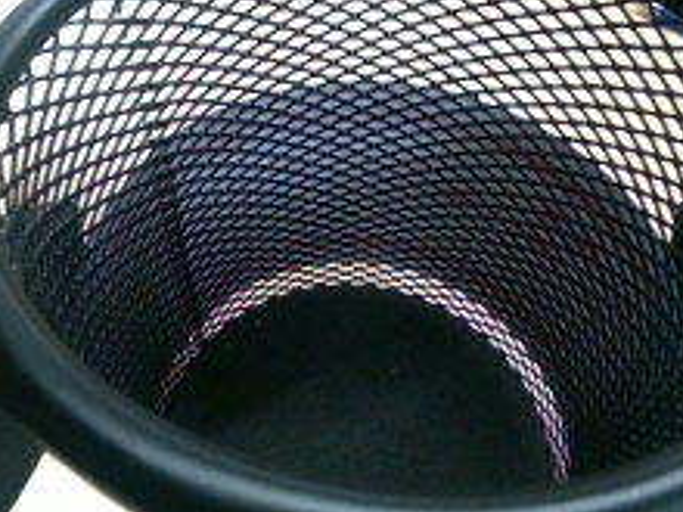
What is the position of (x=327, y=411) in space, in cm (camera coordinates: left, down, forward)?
(0.3, 3.1, 13.6)

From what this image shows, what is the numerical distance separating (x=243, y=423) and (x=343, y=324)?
32mm

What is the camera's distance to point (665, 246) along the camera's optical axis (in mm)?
103

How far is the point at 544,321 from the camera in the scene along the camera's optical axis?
0.134 m

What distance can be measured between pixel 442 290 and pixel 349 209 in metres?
0.030

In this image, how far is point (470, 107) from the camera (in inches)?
4.79

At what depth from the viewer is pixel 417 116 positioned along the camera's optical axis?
0.413 feet

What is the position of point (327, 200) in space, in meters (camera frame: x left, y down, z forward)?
(0.003, -0.012, 0.139)

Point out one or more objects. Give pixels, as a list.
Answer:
- mesh cup (405, 246)

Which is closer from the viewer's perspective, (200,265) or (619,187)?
(619,187)

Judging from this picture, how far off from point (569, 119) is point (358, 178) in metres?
0.043

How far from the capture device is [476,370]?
14.5 centimetres

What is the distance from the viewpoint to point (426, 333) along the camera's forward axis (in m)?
0.150

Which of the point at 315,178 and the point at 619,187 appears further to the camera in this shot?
the point at 315,178

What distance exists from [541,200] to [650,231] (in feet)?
0.071

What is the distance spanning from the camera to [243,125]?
12.1cm

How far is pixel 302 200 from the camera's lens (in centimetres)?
13.8
